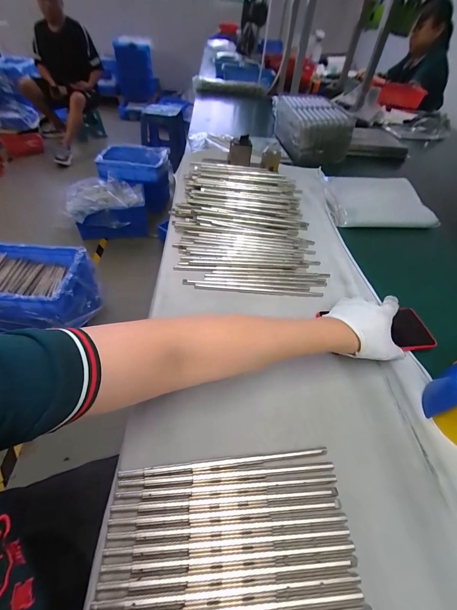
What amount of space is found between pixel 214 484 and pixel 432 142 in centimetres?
144.6

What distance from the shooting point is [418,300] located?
92.5 centimetres

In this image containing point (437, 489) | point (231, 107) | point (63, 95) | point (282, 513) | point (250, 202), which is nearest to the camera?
point (282, 513)

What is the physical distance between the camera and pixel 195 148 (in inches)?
33.30

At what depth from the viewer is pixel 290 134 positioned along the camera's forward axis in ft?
2.838

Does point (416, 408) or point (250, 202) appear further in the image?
point (250, 202)

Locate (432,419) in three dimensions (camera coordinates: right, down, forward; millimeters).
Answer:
(250, 140, 343)

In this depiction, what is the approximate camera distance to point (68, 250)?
1.132m

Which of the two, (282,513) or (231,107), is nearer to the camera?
(282,513)

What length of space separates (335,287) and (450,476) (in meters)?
0.285

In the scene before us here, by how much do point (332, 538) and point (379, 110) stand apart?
4.632 ft

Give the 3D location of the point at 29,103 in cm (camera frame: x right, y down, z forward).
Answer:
(-148.6, -150.7, 209.1)

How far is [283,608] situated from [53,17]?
2.646 metres

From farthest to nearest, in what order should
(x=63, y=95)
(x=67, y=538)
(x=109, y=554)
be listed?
(x=63, y=95), (x=67, y=538), (x=109, y=554)

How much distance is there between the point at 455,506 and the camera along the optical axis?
28.1 centimetres

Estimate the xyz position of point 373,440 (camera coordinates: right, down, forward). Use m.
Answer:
(0.167, 0.156, 0.322)

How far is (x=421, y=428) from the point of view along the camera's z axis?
0.335 m

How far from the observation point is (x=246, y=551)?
240 millimetres

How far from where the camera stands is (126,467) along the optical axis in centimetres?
27.5

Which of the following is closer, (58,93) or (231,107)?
(231,107)

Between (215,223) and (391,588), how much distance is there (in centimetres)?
53.7

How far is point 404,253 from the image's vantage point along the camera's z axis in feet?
2.937

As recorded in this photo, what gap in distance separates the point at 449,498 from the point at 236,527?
222 millimetres
